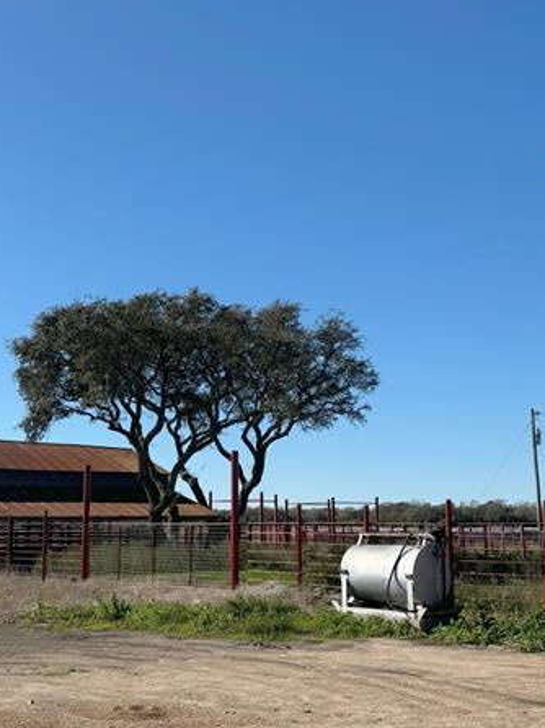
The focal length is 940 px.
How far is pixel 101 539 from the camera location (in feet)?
88.1

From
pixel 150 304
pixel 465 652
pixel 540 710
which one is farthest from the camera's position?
pixel 150 304

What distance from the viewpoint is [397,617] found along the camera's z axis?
616 inches

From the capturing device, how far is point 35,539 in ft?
97.6

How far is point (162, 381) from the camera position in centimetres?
4739

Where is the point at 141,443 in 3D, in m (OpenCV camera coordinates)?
(-6.67, 4.04, 46.95)

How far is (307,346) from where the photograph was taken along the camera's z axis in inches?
1948

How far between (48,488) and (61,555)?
28868 mm

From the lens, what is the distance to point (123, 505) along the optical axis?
185 feet

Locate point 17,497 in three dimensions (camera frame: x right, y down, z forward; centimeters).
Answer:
(-1485, 775, 5328)

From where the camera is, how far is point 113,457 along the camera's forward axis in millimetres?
61766

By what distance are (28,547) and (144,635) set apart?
15240 mm

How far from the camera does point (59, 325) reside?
4622 cm

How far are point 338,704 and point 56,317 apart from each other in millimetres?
39360

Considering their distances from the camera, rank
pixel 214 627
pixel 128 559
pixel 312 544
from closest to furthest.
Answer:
pixel 214 627, pixel 312 544, pixel 128 559

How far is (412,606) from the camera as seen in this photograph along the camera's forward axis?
15359mm

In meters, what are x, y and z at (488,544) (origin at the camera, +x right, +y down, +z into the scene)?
(4.84, 4.07, 21.03)

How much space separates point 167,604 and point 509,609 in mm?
6870

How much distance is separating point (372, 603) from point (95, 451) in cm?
4692

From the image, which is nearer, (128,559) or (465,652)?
(465,652)

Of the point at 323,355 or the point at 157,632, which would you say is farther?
the point at 323,355

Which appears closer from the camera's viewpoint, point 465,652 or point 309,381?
point 465,652

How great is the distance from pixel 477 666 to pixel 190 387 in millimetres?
36620
